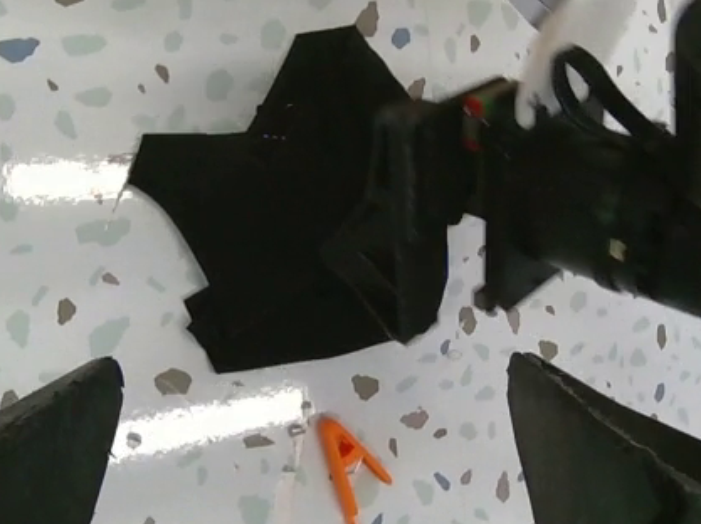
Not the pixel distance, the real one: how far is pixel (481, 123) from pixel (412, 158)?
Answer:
About 1.3 inches
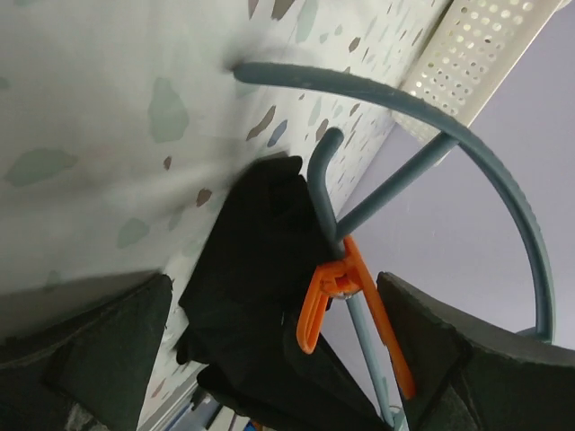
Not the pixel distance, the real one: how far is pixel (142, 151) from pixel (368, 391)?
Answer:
About 33.2 inches
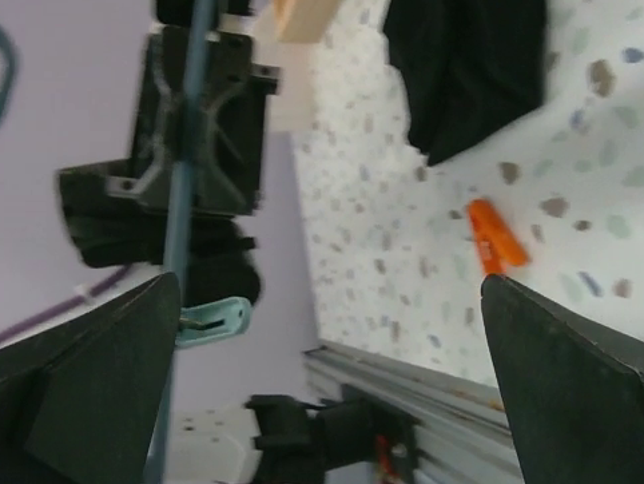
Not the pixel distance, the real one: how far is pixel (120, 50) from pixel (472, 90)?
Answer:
About 27.4 inches
